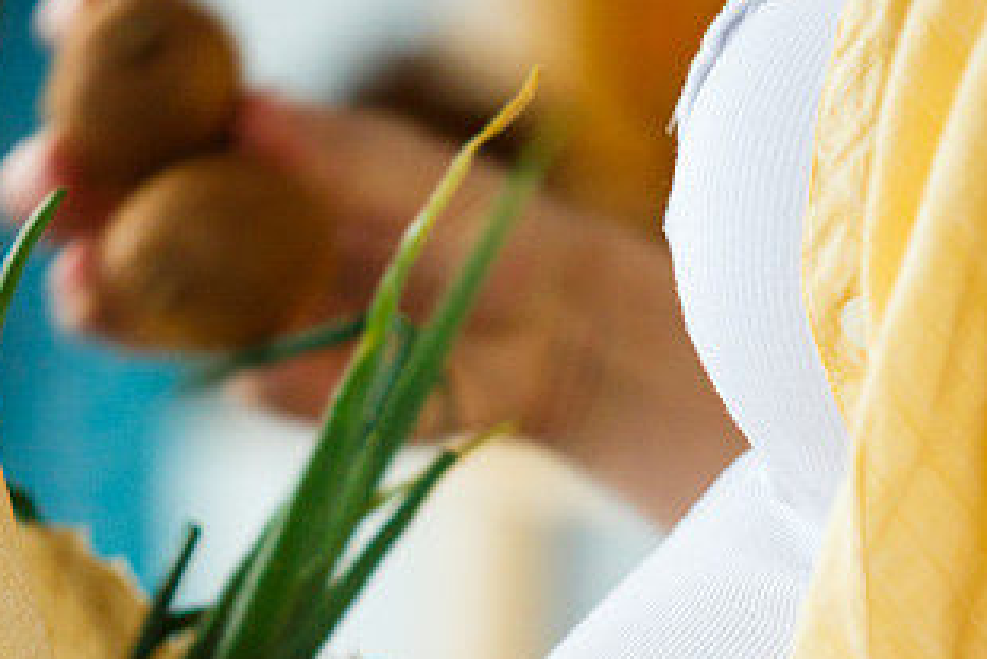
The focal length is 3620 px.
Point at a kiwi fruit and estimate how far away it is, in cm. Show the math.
Position in the image: (214, 256)
Endpoints: (100, 297), (329, 218)
Span in pixels = √((329 - 100)² + (297 - 218)²) = 242 px
True span ≈ 7.3 cm
Distance from the camera = focal length × true span / span in pixels = 3620 × 7.3 / 242 = 109.2 cm
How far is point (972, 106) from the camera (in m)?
0.681
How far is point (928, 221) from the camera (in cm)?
68.6
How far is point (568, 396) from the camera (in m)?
1.086
